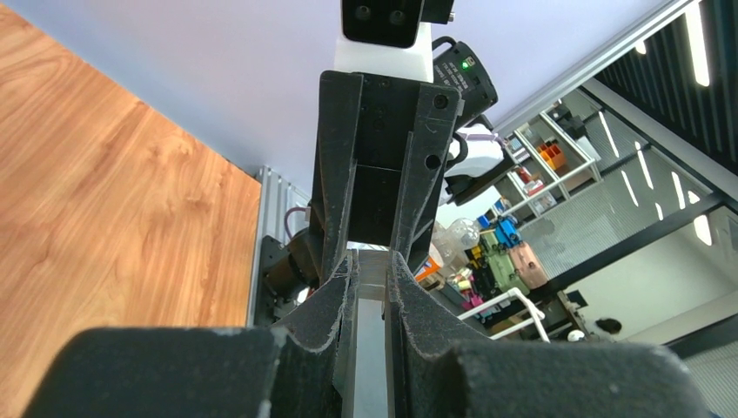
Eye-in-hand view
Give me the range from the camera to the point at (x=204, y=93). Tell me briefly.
70.7 cm from the camera.
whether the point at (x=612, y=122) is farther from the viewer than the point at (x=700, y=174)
Yes.
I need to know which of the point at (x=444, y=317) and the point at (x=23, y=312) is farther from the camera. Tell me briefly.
The farther one is the point at (x=23, y=312).
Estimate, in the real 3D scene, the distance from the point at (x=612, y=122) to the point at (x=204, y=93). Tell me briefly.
Straight line: 474.0 cm.
